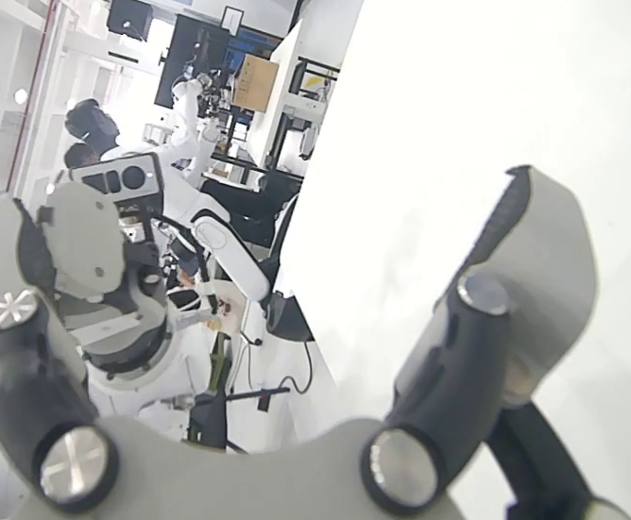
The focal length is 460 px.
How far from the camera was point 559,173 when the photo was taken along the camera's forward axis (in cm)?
22.9

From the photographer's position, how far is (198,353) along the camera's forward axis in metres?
0.385

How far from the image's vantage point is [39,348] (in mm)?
75

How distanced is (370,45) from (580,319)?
0.551 m

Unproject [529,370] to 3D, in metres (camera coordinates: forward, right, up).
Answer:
(0.087, 0.037, -0.018)

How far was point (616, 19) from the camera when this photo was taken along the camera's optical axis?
211 mm

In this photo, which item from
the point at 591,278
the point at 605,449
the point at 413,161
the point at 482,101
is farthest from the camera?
the point at 413,161

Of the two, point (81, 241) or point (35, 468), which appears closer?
point (35, 468)

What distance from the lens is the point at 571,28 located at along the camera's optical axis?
23.5cm

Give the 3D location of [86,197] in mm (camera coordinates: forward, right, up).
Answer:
(205, -117, 32)

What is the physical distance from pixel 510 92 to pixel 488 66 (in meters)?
0.039

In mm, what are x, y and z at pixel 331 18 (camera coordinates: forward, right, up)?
(3398, 161, 2079)

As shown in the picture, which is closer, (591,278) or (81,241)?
(591,278)

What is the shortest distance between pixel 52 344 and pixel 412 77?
41.1cm

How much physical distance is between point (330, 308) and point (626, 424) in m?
0.312

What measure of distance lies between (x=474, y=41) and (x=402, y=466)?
0.340 metres

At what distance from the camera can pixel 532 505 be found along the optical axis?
88 mm

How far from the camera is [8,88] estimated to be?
440.1cm

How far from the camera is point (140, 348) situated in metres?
0.291

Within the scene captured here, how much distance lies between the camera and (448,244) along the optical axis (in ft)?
0.999

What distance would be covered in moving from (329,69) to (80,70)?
4074mm

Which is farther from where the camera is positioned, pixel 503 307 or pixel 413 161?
pixel 413 161

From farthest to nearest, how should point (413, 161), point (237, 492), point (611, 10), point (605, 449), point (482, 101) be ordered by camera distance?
point (413, 161) → point (482, 101) → point (611, 10) → point (605, 449) → point (237, 492)
